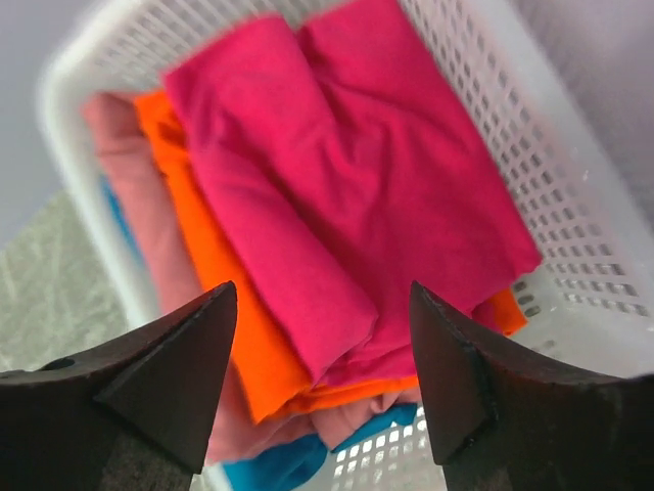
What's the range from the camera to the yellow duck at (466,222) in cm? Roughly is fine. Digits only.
not in this picture

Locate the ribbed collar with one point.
no ribbed collar visible

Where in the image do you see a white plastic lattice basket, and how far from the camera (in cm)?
(572,205), 18 centimetres

